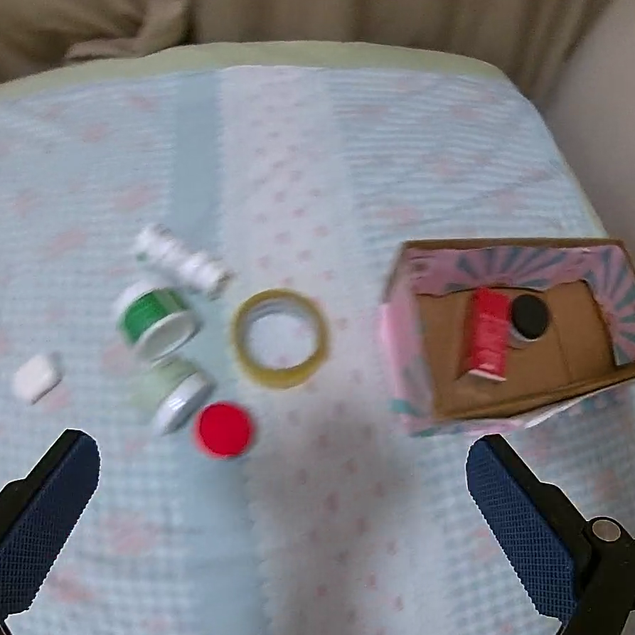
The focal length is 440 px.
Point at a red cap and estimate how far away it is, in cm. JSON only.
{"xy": [225, 429], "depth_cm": 38.9}
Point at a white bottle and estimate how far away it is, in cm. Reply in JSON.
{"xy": [182, 257], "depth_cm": 46.0}
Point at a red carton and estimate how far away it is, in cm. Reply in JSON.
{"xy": [486, 334], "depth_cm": 42.3}
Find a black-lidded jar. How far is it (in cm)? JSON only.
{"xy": [529, 318], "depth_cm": 43.0}
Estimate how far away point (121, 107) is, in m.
0.61
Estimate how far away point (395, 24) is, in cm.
75.1
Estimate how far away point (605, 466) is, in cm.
39.0
